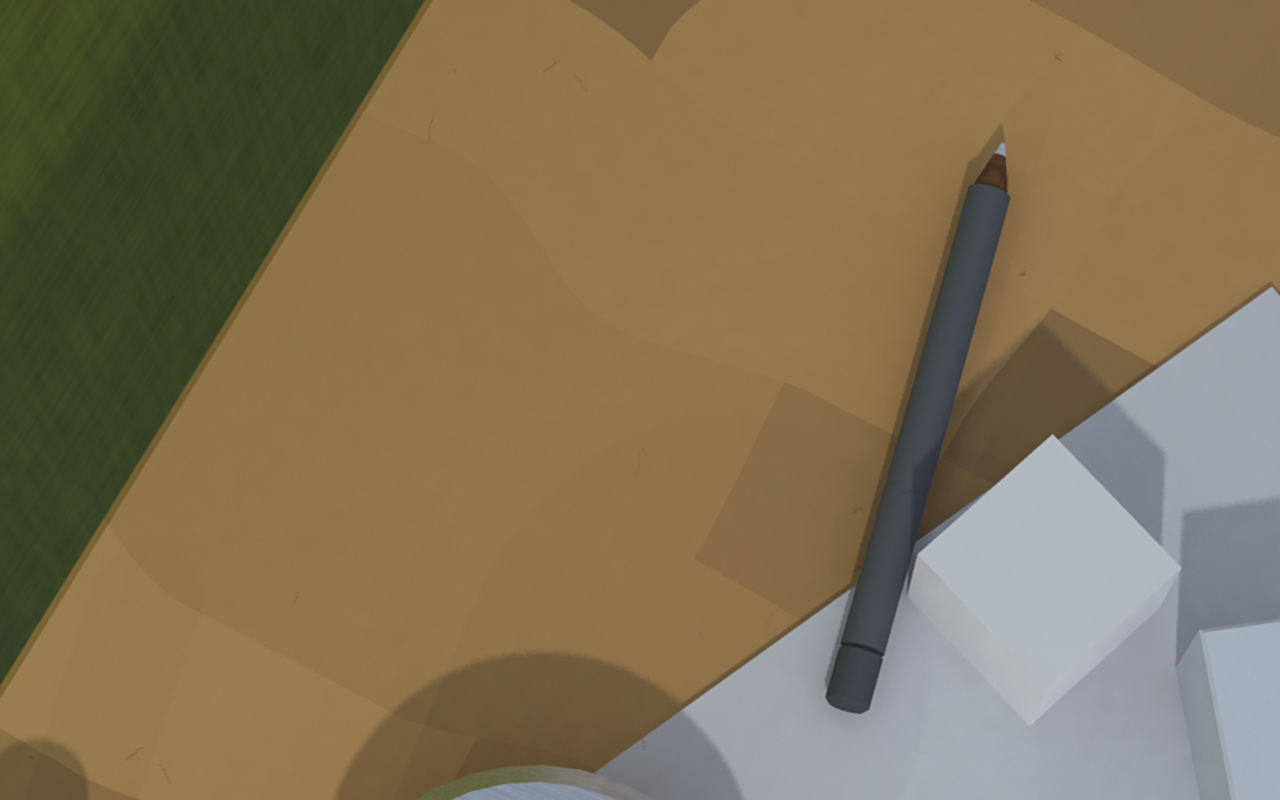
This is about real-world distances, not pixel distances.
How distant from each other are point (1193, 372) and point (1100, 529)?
0.060 meters

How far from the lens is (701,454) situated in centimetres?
73.8

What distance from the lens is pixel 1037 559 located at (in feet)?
2.271

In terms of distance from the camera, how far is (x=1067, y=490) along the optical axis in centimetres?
69.6

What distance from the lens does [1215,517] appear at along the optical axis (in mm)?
731

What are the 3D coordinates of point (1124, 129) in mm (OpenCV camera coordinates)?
(102, -57, 757)

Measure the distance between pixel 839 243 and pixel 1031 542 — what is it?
0.294 ft

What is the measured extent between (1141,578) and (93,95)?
512 mm

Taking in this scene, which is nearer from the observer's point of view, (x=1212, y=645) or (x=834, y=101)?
(x=1212, y=645)

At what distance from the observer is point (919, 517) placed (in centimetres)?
72.5

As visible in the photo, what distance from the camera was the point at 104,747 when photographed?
0.723 metres

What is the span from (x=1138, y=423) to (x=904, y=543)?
5.7 centimetres

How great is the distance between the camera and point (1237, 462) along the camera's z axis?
0.734 meters

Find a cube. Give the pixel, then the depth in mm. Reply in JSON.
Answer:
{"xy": [1041, 579], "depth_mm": 691}

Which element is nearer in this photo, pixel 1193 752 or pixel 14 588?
pixel 1193 752

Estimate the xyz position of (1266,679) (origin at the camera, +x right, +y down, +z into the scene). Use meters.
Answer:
(0.119, 0.053, 0.684)

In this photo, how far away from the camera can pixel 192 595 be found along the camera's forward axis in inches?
28.80

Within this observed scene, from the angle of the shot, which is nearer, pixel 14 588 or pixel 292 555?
pixel 292 555
